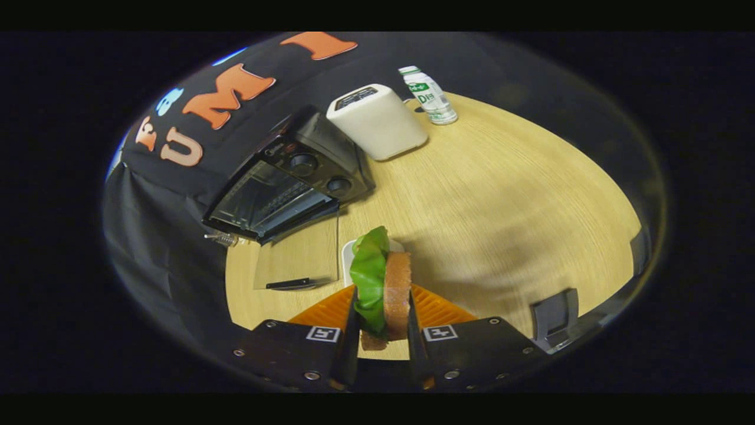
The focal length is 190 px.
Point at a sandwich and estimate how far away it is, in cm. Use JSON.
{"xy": [381, 301], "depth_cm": 10.4}
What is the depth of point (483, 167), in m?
0.240
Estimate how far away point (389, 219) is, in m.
0.287
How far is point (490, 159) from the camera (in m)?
0.239
